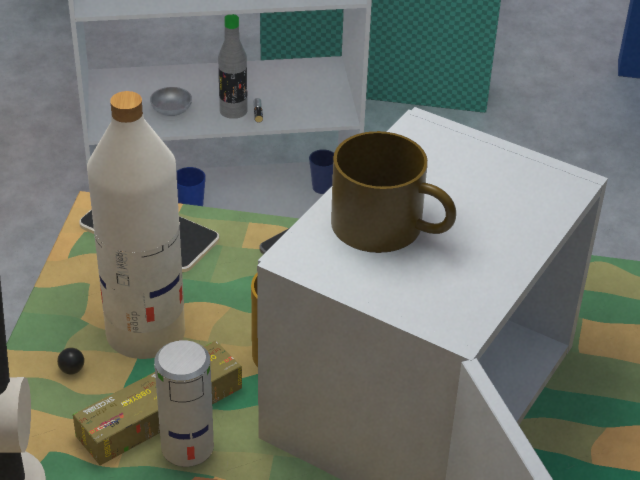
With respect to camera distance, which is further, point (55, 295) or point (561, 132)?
point (561, 132)

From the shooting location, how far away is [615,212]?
10.270 ft

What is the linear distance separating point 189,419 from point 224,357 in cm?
13.0

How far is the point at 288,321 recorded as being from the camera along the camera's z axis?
1.234m

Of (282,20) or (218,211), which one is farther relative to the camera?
(282,20)

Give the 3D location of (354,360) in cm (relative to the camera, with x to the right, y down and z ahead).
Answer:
(3.1, 11.0, 121.4)

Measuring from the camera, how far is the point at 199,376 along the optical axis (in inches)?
49.48

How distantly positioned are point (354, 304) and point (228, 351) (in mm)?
319

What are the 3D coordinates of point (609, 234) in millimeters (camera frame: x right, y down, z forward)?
(666, -13, 3070)

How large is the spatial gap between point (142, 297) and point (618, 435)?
51.5 centimetres

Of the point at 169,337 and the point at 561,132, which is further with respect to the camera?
the point at 561,132

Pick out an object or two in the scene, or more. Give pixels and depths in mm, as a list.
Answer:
- bottle (136, 233): 1332 mm
- box (139, 409): 1348 mm

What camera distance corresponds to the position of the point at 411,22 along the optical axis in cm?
327.8

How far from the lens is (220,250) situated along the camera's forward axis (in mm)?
1587

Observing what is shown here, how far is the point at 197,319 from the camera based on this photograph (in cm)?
149.8

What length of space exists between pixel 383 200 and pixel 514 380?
33.2cm

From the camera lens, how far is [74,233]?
5.260ft

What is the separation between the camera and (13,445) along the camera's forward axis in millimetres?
1191
